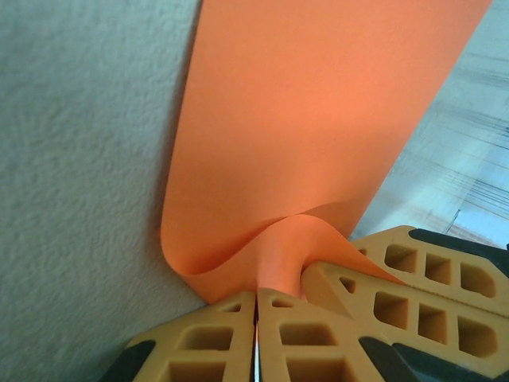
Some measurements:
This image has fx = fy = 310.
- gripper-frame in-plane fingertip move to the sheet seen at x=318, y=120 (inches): right: 0.6 / up: 2.1
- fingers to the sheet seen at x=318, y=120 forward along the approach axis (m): 0.006
